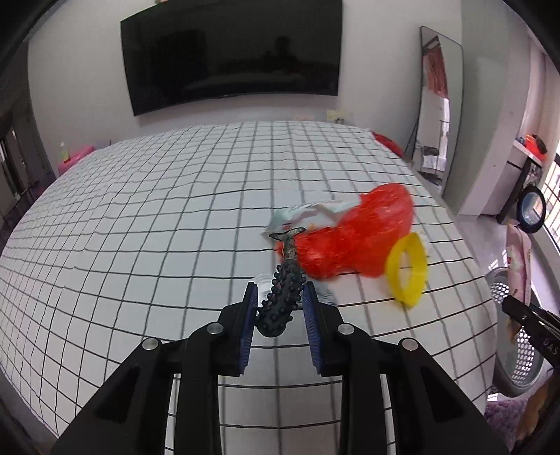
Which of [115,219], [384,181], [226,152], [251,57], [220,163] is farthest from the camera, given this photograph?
[251,57]

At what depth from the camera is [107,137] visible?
3.983 feet

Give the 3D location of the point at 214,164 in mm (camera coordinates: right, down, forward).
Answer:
(-135, -144, 411)

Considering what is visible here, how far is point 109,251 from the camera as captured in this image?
0.820ft

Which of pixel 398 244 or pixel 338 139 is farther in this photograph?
pixel 338 139

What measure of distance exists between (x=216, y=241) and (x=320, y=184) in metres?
0.19

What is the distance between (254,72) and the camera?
3.308 feet

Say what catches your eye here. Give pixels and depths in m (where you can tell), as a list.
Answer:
- dark knobbly fish-shaped toy (284,298): 0.120 m
- pale torn wrapper (301,217): 0.223 m
- yellow ring (408,270)
- grid-patterned table (140,228): 0.284 m
- crumpled red plastic bag (354,235): 0.206 m

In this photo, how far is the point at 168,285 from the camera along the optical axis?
0.22 m

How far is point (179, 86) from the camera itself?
1014mm

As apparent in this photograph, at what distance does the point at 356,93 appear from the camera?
1.13m

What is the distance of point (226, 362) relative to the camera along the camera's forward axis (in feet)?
0.20

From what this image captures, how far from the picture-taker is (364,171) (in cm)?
39.2

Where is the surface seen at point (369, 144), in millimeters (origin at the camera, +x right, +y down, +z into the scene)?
(236, -240, 499)

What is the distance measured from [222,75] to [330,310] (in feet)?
4.62

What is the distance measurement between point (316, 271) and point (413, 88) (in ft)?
5.33

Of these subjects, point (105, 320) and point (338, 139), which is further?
point (338, 139)

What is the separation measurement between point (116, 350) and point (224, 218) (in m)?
0.23
